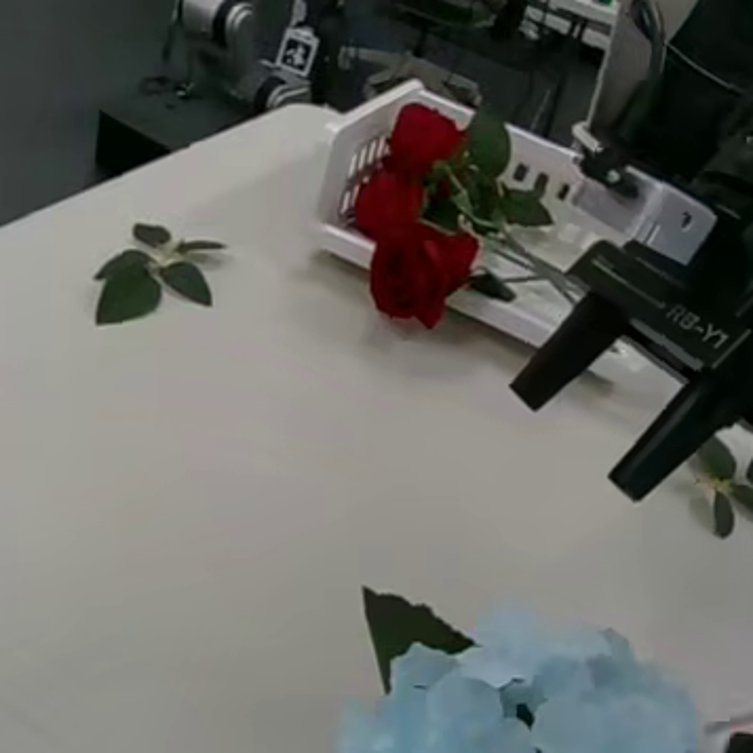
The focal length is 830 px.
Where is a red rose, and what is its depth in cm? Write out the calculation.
Pixel: (420, 273)
Edges: (374, 261), (462, 283)
Size in the image = sqrt((462 - 374)**2 + (283 - 261)**2) = 91 px
True size ~ 7.7 cm
Depth = focal length * true size / size in the image = 830 * 7.7 / 91 = 70.2 cm
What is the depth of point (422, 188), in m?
0.814
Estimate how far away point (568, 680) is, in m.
0.336
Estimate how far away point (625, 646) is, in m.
0.356
